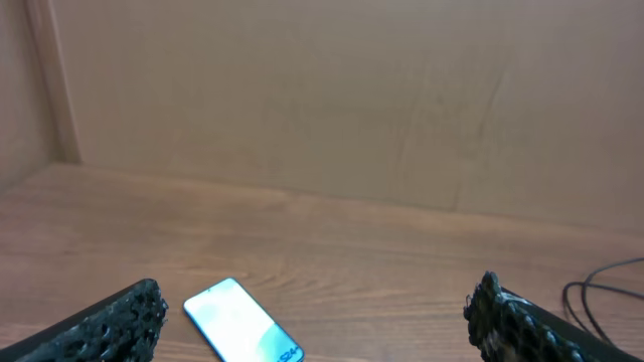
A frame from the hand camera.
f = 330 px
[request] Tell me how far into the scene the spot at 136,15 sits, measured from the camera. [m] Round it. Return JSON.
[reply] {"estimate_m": 0.56}
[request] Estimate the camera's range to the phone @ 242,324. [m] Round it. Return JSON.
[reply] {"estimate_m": 0.40}
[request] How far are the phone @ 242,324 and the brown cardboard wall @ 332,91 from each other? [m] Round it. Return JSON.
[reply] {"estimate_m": 0.43}
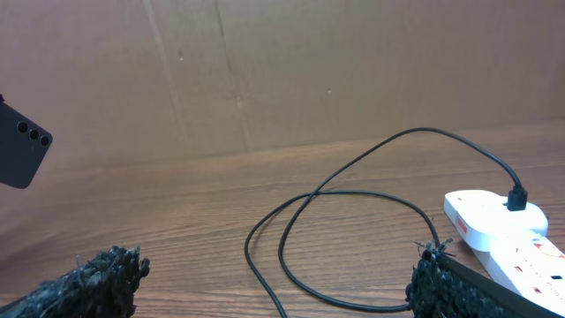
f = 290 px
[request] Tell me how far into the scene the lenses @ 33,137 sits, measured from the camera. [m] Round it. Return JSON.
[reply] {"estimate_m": 0.34}
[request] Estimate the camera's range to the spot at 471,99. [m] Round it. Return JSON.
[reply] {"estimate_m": 0.56}
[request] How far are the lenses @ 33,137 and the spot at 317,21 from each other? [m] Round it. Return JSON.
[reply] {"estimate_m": 0.47}
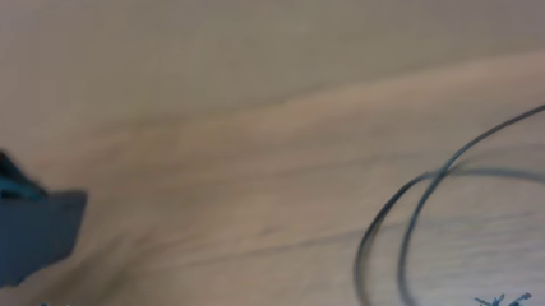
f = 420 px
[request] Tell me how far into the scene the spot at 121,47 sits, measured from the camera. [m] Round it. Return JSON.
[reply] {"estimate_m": 0.67}
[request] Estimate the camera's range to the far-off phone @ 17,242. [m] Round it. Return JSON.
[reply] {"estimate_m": 0.34}
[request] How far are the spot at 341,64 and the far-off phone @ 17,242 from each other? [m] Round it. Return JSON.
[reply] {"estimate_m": 0.46}
